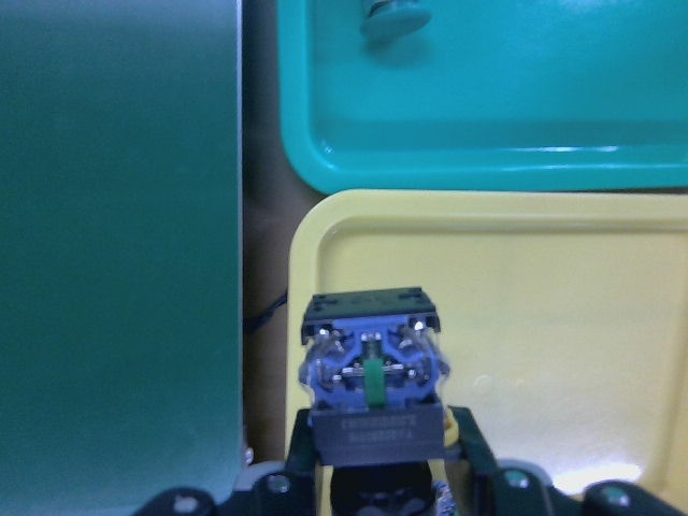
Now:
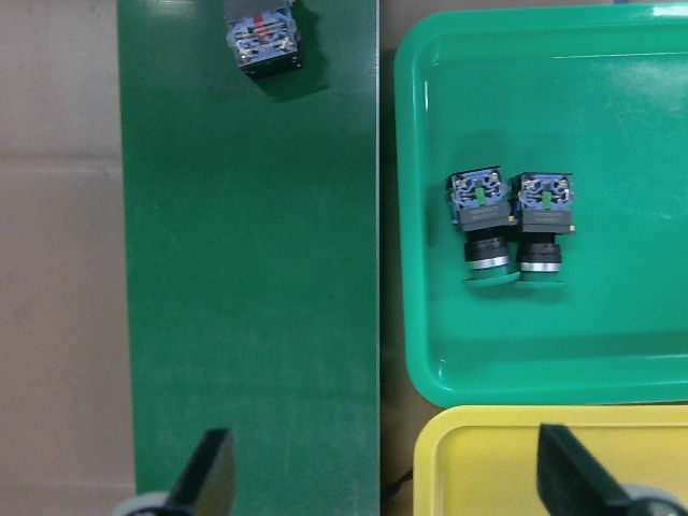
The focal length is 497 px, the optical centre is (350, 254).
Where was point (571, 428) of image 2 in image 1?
[473, 223]
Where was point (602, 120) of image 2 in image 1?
out of view
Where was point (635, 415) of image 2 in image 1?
[547, 204]
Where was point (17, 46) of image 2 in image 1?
out of view
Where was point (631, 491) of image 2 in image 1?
[532, 306]
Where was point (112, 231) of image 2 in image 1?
out of view
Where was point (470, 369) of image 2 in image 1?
[361, 156]
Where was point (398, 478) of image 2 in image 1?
[269, 303]
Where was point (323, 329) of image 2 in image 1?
[152, 34]
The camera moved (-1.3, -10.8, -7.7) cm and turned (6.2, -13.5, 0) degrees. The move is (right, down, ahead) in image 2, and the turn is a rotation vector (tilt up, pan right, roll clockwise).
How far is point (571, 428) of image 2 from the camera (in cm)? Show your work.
Match in image 1: (473, 223)
Lens distortion: small
With the camera's turn undone = (473, 223) rotated by (-6.2, 13.5, 0) degrees = (608, 277)
Disparity in y = 277 - 428 = -151 px
Pixels from centre = 277 - 254 = 23 px
Depth = (focal length * move down - pixels from centre * move ahead) / disparity = (497 * (-10.8) - 23 * (-7.7)) / (-151) = (-5367.6 - (-177.1)) / (-151) = -5190.5 / (-151) = 34.4 cm
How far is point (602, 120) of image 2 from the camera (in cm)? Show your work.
Match in image 1: out of view, so can't triangulate
Depth by eye: about 34.9 cm
